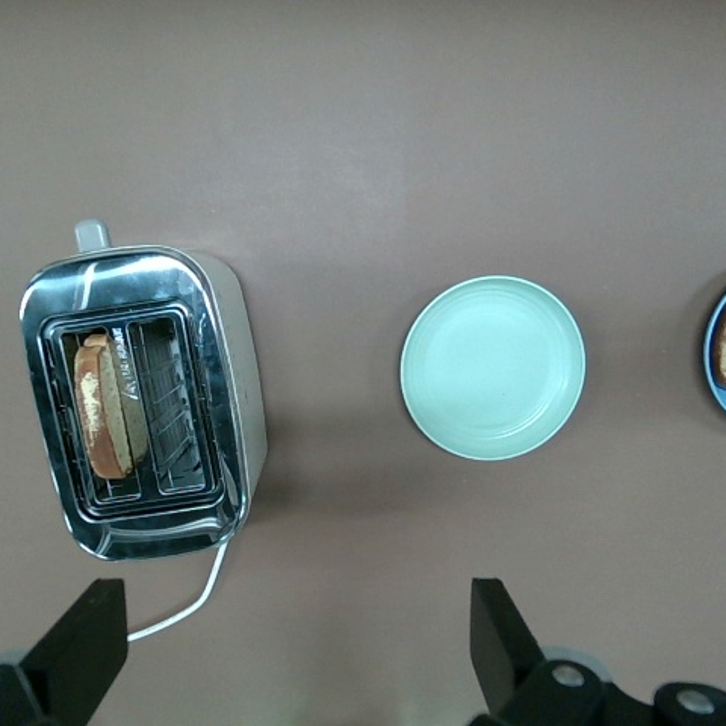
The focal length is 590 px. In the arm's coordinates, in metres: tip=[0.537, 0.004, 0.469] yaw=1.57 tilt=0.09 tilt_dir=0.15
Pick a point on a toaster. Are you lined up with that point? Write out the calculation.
Toaster: at (167, 306)
Going straight down, the gripper lands at: (321, 347)
Gap right in the image ≈ -0.112 m
Gap up in the image ≈ 0.061 m
Image right, in the arm's axes = (cos(yaw), sin(yaw)) = (cos(1.57), sin(1.57)) = (0.001, 1.000)
Image up, in the arm's axes = (-sin(yaw), cos(yaw)) = (-1.000, 0.001)
Move = gap right * image right + gap up * image up = -0.112 * (0.001, 1.000) + 0.061 * (-1.000, 0.001) = (-0.061, -0.112) m
Goal = tip + move = (0.537, 0.004) + (-0.061, -0.112) = (0.476, -0.108) m
Distance to move = sqrt((-0.061)^2 + (-0.112)^2) = 0.128 m
Lined up (within 0.02 m)? 0.128 >= 0.02, so no
